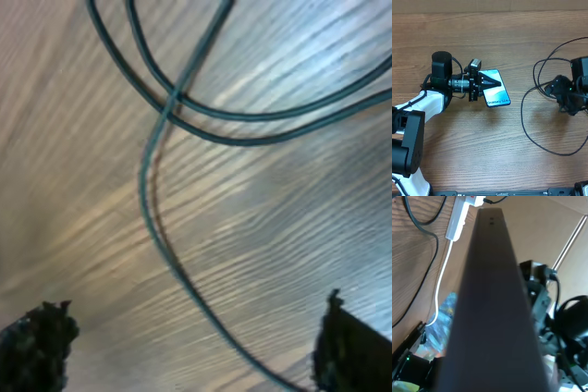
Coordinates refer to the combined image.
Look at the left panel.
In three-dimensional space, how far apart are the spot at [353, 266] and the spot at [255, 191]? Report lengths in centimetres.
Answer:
~7.3 centimetres
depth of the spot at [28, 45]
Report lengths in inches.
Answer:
Its depth is about 10.3 inches.
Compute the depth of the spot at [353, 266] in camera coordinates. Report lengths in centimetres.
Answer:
About 20.9 centimetres from the camera.
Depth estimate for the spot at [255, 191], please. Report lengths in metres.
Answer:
Looks like 0.221 metres.
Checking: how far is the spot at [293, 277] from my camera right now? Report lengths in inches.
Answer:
Close to 8.9 inches.
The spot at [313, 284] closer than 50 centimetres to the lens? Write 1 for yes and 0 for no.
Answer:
1
